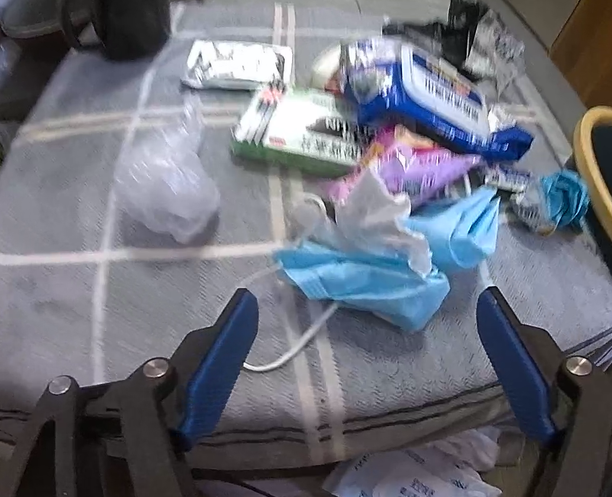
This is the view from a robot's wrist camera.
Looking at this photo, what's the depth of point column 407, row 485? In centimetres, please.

about 33.0 cm

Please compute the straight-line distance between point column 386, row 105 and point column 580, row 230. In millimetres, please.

about 202 mm

